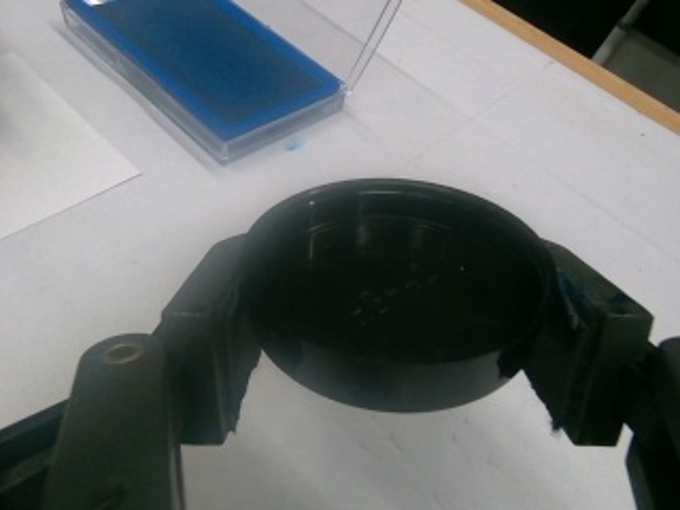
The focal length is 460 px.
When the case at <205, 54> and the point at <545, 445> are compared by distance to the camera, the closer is the point at <545, 445>.
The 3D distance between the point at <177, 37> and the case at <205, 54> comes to 20mm.
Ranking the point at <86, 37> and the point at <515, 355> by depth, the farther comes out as the point at <86, 37>.
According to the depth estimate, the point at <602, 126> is 330mm from the camera.
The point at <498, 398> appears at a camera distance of 178mm.
